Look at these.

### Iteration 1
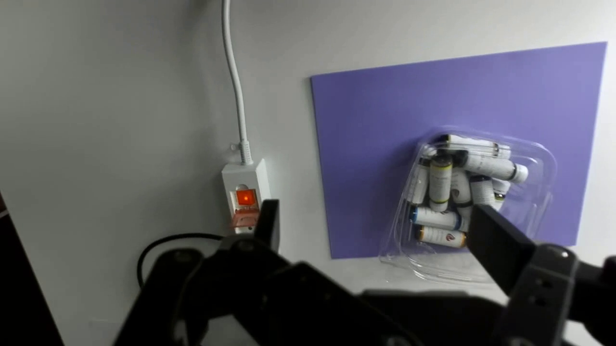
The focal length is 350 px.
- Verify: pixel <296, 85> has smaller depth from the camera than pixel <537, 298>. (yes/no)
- no
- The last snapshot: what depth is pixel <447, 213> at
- 45.1cm
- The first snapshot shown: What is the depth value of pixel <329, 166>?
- 46.4cm

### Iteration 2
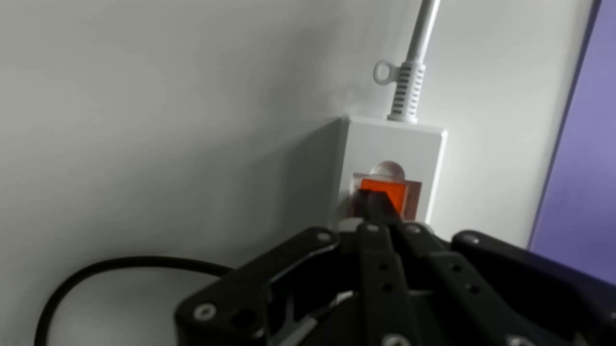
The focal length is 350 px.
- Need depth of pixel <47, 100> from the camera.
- 21.5cm

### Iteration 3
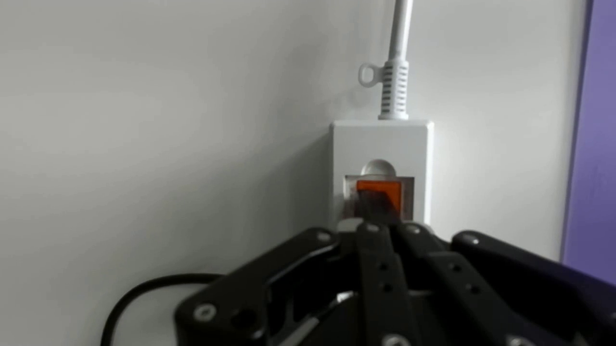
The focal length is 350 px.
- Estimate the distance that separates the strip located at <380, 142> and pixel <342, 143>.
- 1.8cm

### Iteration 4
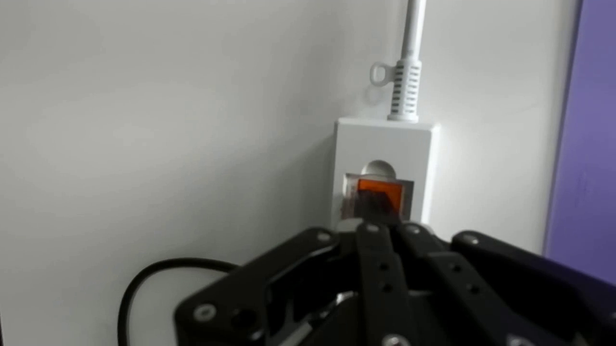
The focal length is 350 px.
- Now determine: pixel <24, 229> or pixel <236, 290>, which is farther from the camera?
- pixel <24, 229>
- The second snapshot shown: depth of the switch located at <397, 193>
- 17.0cm
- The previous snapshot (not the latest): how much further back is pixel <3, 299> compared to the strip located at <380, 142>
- 13.1cm
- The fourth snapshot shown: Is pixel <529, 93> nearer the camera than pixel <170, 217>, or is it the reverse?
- pixel <529, 93>
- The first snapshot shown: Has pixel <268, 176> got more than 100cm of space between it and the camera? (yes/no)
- no
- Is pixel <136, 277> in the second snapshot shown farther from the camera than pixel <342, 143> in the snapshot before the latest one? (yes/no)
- yes
